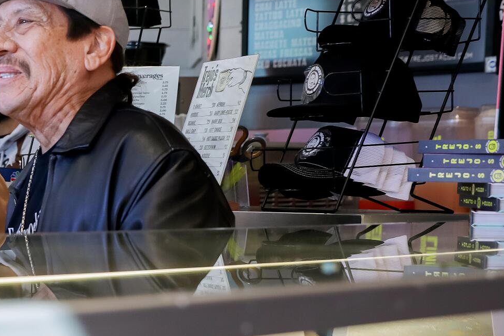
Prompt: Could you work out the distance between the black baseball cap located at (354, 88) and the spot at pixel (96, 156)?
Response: Around 2.5 ft

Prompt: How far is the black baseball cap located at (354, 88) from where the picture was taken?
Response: Around 7.8 ft

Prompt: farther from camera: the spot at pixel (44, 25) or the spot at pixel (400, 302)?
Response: The spot at pixel (44, 25)

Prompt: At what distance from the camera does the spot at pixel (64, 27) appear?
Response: Around 6.0 ft

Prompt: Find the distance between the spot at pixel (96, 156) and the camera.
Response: Around 5.8 ft

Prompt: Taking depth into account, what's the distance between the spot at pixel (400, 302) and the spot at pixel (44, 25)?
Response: Around 2.8 ft

